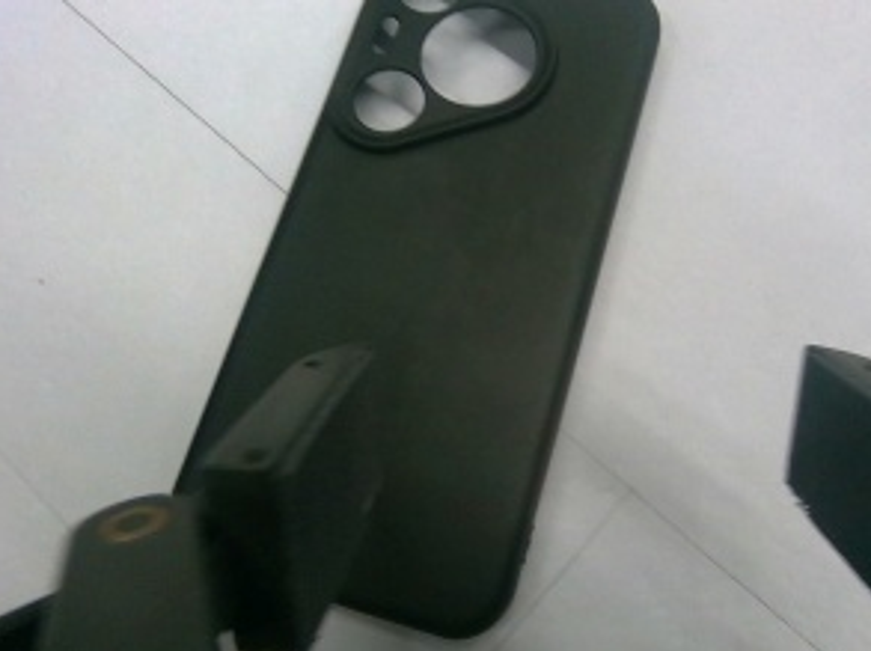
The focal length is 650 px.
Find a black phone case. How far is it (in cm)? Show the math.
Pixel: (432, 260)
Edges: (271, 247), (582, 327)
Size in the image = √((582 − 271)² + (327 − 247)²) = 321 px
Actual size ≈ 7.7 cm
Depth = focal length × actual size ÷ size in the image = 650 × 7.7 ÷ 321 = 15.6 cm
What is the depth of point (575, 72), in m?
0.162
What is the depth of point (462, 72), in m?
0.174
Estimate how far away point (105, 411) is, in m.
0.155
